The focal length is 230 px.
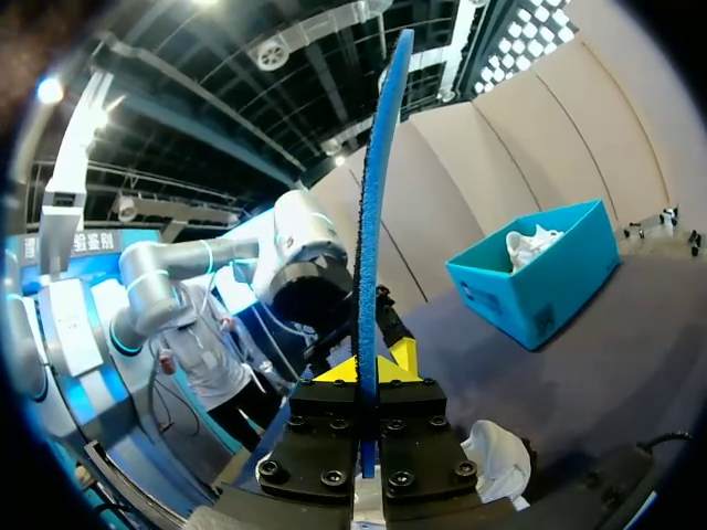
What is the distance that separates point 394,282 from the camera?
1.96 meters

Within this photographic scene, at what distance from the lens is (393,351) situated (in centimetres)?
20.5

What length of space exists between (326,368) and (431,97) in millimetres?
6616

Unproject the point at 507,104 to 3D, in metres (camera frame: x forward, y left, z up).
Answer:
(1.467, -1.299, 1.571)

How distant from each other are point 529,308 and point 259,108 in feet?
16.19

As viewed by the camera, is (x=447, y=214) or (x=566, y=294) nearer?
(x=566, y=294)

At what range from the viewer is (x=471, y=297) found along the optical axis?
0.54 m

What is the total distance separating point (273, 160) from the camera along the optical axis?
4918 mm

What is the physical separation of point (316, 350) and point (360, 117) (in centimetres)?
634.7

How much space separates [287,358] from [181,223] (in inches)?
189.30

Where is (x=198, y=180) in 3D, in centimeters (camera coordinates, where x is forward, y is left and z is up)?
(383.2, 376.9, 201.5)

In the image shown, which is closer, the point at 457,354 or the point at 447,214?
the point at 457,354

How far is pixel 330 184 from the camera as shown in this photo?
1962mm

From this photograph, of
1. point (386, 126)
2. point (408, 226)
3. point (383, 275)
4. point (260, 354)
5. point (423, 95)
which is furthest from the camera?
point (423, 95)

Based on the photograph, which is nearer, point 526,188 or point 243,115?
point 526,188

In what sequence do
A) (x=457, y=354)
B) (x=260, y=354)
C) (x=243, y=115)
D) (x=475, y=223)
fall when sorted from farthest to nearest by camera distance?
(x=243, y=115) → (x=260, y=354) → (x=475, y=223) → (x=457, y=354)

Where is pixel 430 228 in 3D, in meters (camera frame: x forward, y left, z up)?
(1.752, -0.477, 0.341)

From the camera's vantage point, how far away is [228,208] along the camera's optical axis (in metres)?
5.43

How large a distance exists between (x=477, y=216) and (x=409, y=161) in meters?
0.69

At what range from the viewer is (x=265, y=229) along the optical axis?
1.75 m

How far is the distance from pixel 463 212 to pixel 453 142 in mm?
601

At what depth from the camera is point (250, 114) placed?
3.26 m

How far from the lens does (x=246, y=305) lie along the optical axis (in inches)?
67.18
